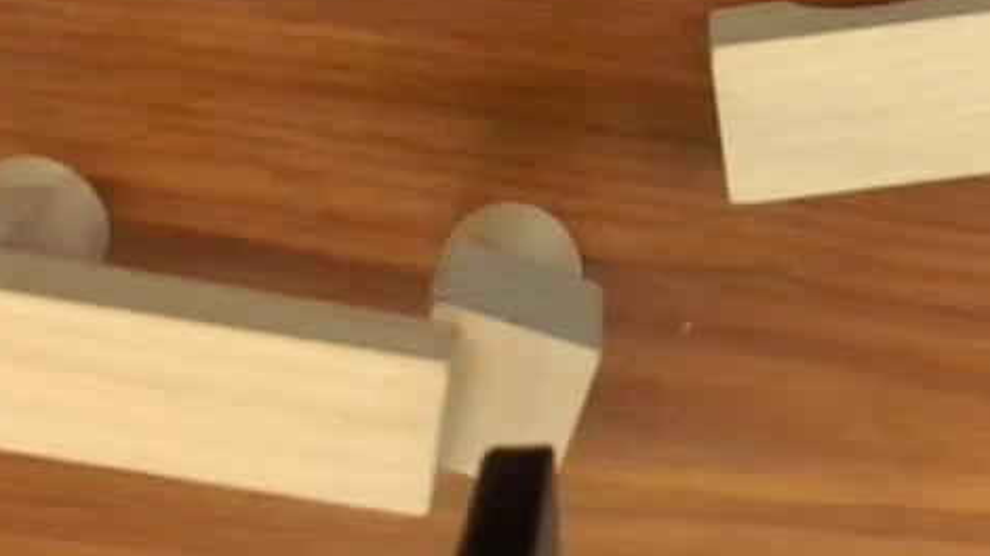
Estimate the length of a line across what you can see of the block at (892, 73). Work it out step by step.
Physical span ≈ 3.3 cm
Opposite edges: (884, 8), (906, 183)
Span in pixels = √((906 − 884)² + (183 − 8)²) = 176 px
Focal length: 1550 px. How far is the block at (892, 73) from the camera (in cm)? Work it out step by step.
Distance from the camera = focal length × physical span / span in pixels = 1550 × 3.3 / 176 = 29.1 cm
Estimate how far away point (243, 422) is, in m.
0.248
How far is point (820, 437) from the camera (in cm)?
36.4
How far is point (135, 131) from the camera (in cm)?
32.5
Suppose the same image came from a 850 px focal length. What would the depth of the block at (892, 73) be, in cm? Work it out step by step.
Distance from the camera = focal length × physical span / span in pixels = 850 × 3.3 / 176 = 15.9 cm
